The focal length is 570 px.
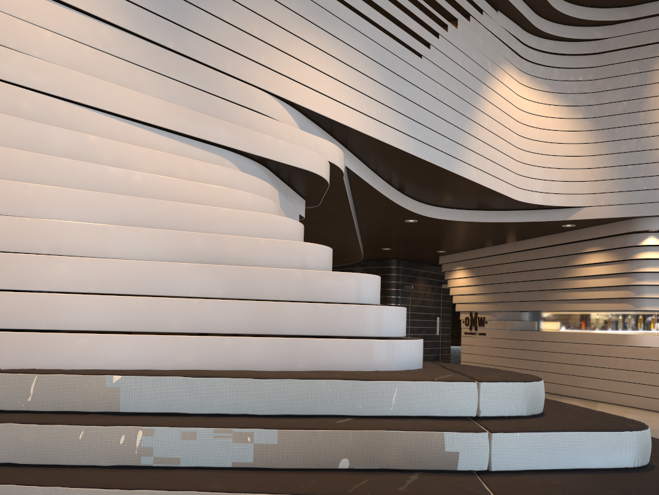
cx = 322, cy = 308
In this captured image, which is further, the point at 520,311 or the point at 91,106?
the point at 520,311

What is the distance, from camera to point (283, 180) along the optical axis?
15.9 ft

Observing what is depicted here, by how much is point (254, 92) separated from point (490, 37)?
4.34 meters

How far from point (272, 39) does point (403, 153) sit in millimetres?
1958

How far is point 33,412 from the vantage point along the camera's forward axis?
2.44 m

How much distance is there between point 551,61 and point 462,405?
23.8ft

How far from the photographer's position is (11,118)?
2876mm

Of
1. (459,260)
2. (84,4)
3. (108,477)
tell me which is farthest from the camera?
(459,260)

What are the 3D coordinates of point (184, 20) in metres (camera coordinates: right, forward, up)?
(-0.91, 3.73, 1.89)

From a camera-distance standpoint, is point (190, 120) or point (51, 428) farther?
point (190, 120)

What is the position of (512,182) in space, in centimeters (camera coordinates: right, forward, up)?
(256, 765, 170)

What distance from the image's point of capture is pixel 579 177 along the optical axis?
8.05 meters

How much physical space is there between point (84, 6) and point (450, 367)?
9.68 ft

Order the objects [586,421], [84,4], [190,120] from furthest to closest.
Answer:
1. [190,120]
2. [84,4]
3. [586,421]

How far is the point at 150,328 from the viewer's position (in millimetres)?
2755

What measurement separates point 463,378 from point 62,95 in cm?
261

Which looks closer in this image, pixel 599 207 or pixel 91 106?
pixel 91 106

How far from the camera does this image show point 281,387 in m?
2.49

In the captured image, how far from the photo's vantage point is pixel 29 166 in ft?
9.42

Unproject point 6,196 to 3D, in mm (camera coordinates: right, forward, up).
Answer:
(-1522, 2732, 539)

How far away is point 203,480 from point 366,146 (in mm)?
4222

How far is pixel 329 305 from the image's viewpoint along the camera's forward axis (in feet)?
9.84

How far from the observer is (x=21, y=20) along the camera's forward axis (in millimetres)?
2977
